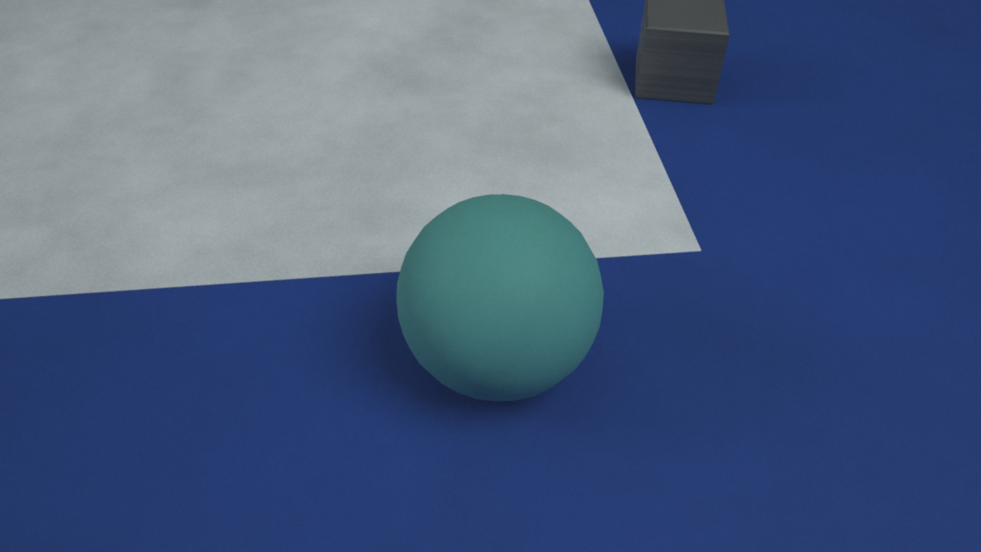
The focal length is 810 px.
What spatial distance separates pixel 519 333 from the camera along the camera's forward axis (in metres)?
0.197

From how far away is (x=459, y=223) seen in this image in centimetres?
20.6

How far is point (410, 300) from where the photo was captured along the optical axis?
0.207m

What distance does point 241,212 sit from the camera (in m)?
0.292

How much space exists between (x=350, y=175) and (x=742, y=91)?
0.177 metres

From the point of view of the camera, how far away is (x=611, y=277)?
0.271m

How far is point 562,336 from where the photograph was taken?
0.202 meters

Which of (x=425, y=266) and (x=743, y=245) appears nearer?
(x=425, y=266)

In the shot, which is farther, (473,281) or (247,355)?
(247,355)

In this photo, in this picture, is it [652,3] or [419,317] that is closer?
[419,317]

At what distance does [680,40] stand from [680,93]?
2.5 centimetres

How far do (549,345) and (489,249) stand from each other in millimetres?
28

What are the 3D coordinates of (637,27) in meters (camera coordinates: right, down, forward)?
(0.073, -0.123, 0.400)

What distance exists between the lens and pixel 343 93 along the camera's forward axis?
352 mm

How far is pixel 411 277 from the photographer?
208mm

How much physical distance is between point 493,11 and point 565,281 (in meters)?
0.250

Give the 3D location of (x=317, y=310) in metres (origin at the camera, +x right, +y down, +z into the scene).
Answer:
(-0.055, 0.011, 0.258)
